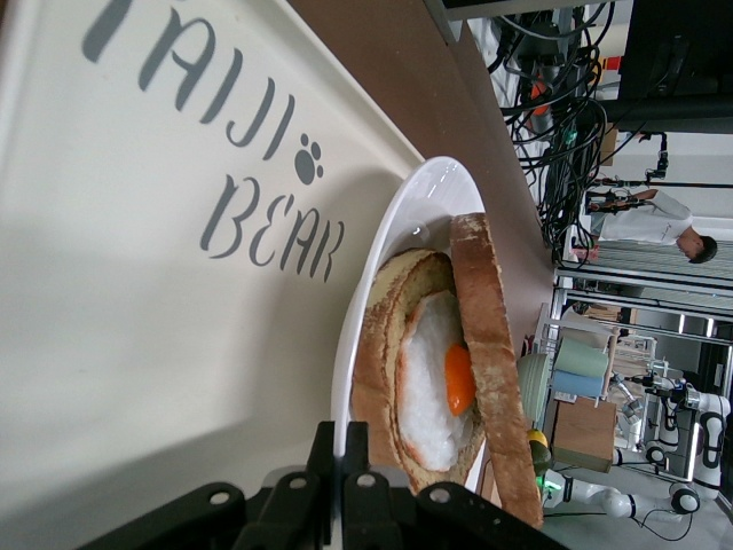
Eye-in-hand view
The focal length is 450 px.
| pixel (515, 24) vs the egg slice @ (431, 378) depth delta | 7.1 inches |
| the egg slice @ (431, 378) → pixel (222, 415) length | 3.5 inches |
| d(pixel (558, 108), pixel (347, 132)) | 22.6 inches |
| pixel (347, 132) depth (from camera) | 8.0 inches |
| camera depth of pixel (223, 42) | 5.3 inches |
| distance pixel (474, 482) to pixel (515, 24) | 14.4 inches |
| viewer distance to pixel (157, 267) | 4.9 inches |
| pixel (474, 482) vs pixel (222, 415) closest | Pixel (222, 415) |
